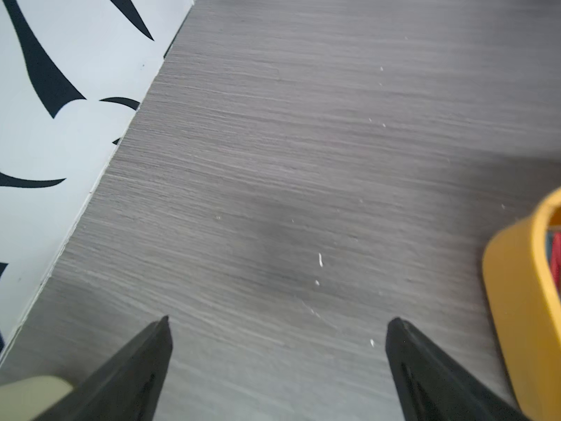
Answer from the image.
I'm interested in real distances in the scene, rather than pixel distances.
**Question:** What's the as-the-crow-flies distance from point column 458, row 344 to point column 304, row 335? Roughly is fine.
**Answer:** 4 in

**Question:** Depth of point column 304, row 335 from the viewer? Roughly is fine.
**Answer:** 7 in

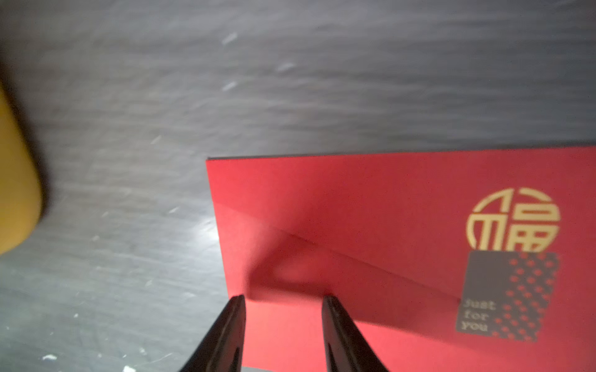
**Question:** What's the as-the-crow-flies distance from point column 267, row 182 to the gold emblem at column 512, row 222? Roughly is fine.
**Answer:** 3 in

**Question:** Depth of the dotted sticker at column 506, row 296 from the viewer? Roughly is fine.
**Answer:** 3 in

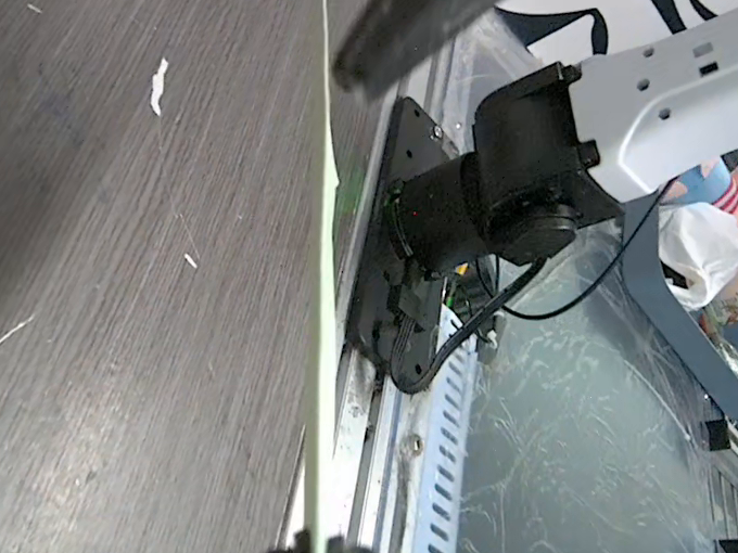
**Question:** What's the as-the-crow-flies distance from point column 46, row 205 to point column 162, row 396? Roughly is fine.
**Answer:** 4 in

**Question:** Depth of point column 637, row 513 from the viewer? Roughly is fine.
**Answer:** 26 in

